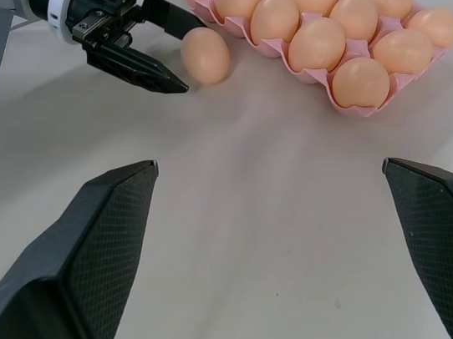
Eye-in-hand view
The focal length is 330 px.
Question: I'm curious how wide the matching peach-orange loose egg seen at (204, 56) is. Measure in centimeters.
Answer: Approximately 3.9 centimeters.

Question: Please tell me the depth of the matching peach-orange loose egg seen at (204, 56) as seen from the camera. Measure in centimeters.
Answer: Depth: 26.2 centimeters.

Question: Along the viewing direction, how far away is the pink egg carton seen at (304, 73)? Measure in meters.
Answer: 0.258 meters.

